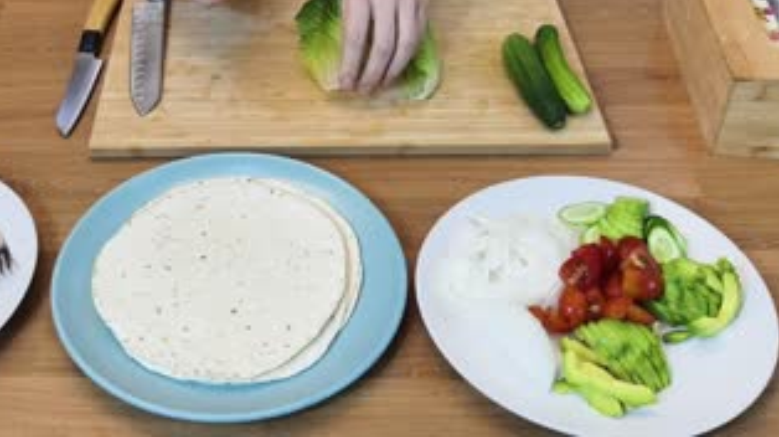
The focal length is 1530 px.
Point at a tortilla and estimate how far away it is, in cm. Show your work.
Position in the image: (222, 279)
Edge pixels: (95, 304), (346, 256)
Apparent size = √((346 - 95)² + (304 - 256)²) = 256 px
Actual size ≈ 19.9 cm
Distance = focal length · actual size / apparent size = 1530 · 19.9 / 256 = 118.9 cm
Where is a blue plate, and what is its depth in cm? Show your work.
Position in the image: (229, 398)
Edge pixels: (53, 309), (405, 289)
Apparent size = √((405 - 53)² + (309 - 289)²) = 353 px
Actual size ≈ 26.9 cm
Distance = focal length · actual size / apparent size = 1530 · 26.9 / 353 = 116.6 cm
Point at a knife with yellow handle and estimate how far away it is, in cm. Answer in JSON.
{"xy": [88, 58], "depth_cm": 145.8}
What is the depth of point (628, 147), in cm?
135.0
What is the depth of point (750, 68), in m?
1.287
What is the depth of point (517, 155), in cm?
134.6
